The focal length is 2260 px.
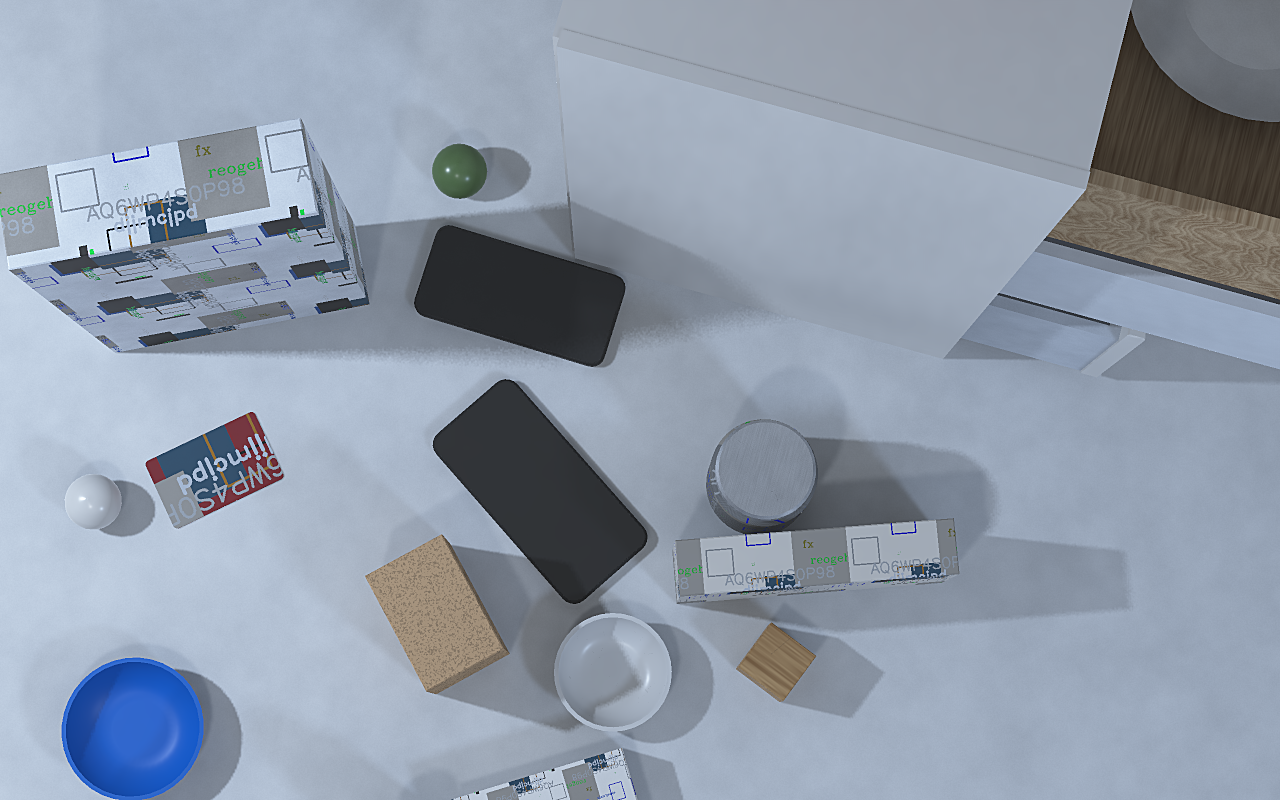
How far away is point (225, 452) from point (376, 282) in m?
0.164

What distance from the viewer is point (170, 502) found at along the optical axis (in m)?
1.611

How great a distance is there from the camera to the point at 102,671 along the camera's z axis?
5.146 feet

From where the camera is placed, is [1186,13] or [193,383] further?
[193,383]

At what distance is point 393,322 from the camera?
163.3 cm

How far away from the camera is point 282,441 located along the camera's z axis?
1620 mm

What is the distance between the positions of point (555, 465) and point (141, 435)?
298mm

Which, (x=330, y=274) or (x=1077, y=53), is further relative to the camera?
(x=330, y=274)

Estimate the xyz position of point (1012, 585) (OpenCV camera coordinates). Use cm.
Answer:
(26.6, 13.2, 160.9)

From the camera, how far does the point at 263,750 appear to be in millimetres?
1586

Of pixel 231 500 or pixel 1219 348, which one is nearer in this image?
pixel 1219 348

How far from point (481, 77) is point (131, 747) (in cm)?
54.4

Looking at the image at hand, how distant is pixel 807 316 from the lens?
1.618 meters

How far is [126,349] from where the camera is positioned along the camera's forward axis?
1.624m

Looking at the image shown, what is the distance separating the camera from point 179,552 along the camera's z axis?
160.7cm

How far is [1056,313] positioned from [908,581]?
0.213 metres

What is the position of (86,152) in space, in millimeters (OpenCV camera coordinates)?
(-405, -181, 1650)
